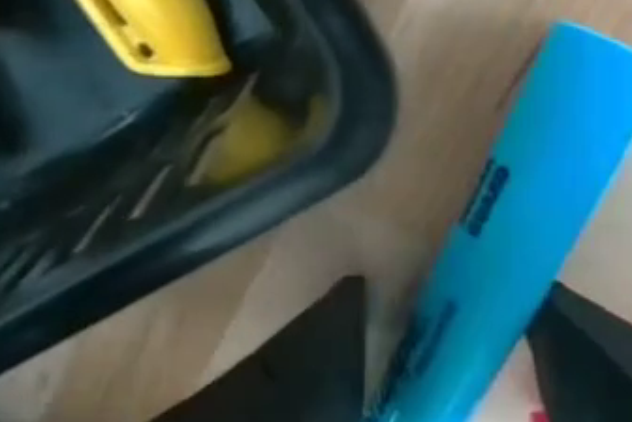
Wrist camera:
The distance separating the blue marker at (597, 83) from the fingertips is 49mm.
